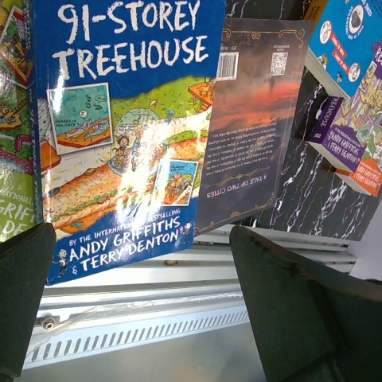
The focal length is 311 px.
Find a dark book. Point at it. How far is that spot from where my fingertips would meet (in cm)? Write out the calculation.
Where the fingertips would meet: at (142, 234), depth ~ 14.9 cm
Dark book: at (248, 119), depth ~ 31.5 cm
Forward = object depth - fingertip depth = 31.5 - 14.9 = 16.6 cm
Right of the fingertips ~ 10.7 cm
Down from the fingertips ~ -9.5 cm
Total distance = sqrt(forward**2 + right**2 + down**2) = sqrt(16.6**2 + 10.7**2 + (-9.5)**2) = 21.9 cm
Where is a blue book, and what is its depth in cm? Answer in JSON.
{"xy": [129, 135], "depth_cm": 21.0}
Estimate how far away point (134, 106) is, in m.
0.20
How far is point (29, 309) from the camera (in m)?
0.12
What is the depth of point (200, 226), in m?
0.34
